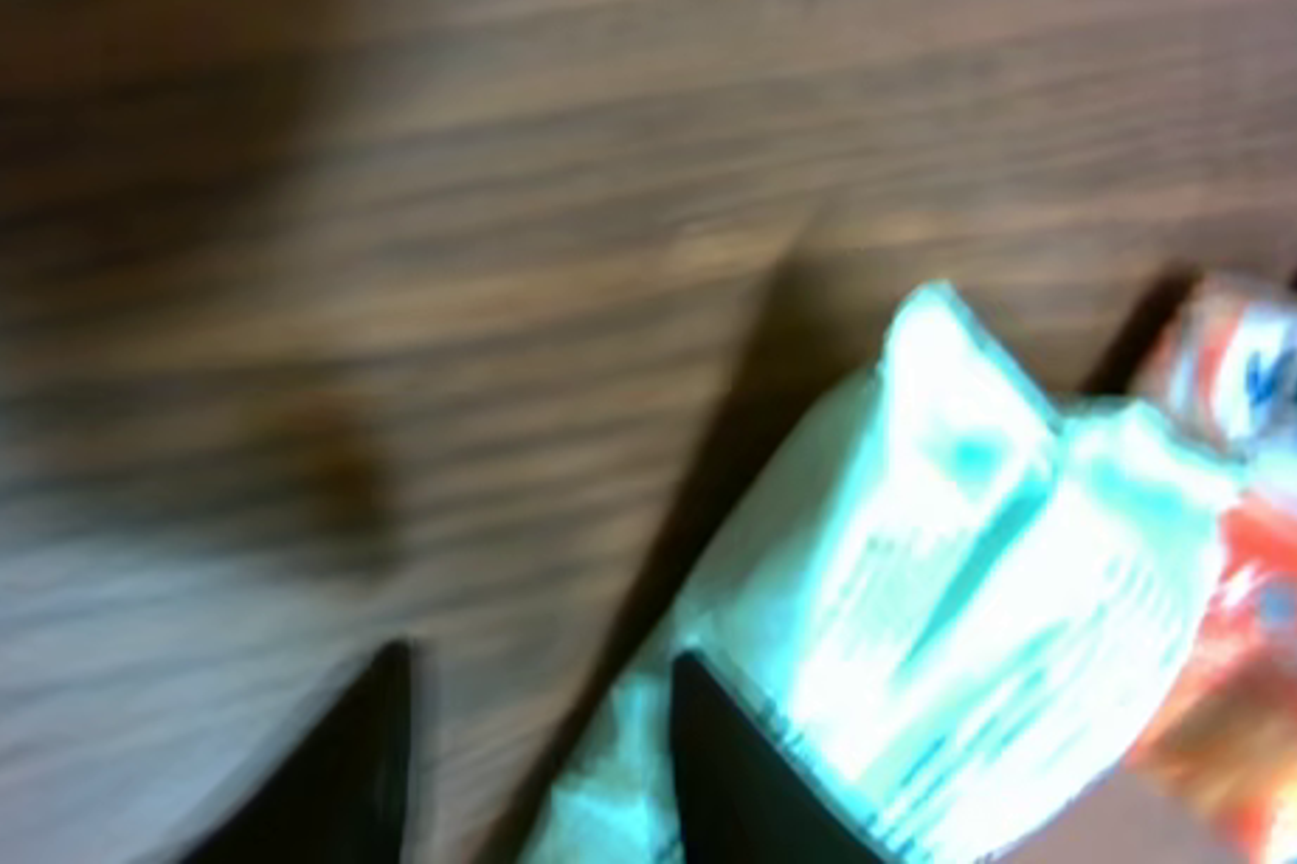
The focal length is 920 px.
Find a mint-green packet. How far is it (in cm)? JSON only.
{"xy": [941, 600], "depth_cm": 10.6}
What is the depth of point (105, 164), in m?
0.07
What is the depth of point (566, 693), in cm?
13.0
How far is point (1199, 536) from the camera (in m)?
0.11
